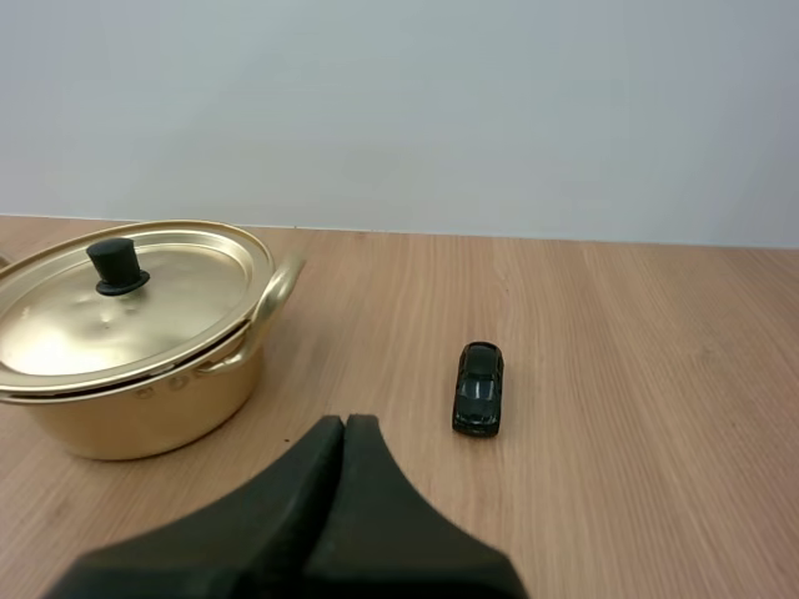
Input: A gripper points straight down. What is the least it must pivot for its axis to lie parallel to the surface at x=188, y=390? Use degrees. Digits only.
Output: 13
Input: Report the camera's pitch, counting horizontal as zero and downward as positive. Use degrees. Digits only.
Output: 34
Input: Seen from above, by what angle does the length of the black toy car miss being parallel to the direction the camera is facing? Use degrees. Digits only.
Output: 12
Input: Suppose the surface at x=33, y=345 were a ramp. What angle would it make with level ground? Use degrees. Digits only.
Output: 10
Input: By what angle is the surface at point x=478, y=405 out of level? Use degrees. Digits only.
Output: 11
